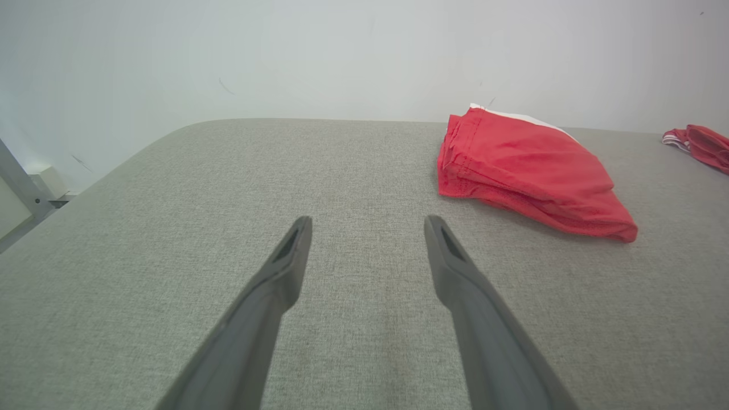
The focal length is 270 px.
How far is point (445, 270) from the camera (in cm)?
8.3
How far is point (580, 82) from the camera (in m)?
0.579
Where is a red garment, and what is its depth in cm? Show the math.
Pixel: (515, 164)
Endpoints: (443, 143), (614, 194)
Apparent size = sqrt((614 - 443)^2 + (194 - 143)^2) = 178 px
Real size: about 15.9 cm
Depth = focal length * real size / apparent size = 270 * 15.9 / 178 = 24.1 cm
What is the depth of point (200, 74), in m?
0.576
